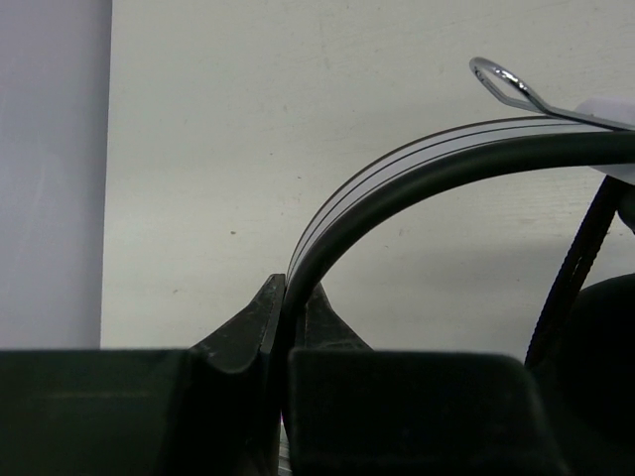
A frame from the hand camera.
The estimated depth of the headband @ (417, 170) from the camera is 9.3 cm.
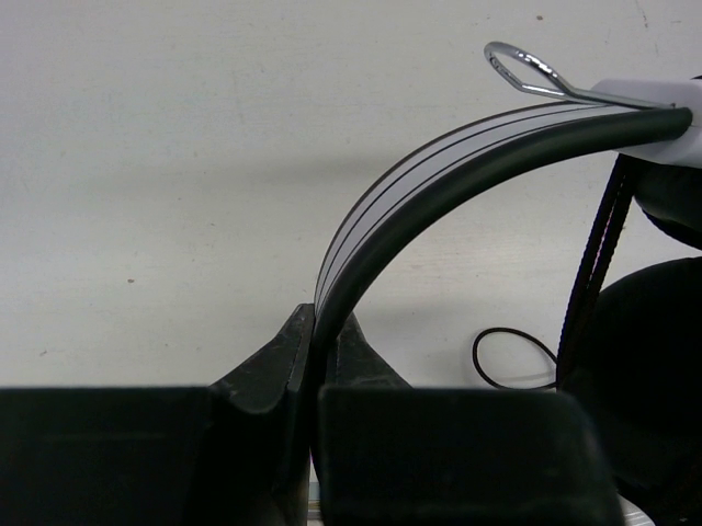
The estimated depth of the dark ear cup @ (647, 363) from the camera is 15.7 cm.
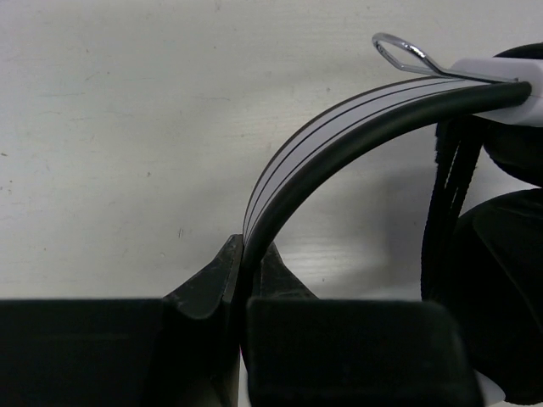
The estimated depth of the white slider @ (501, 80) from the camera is 9.9 cm.
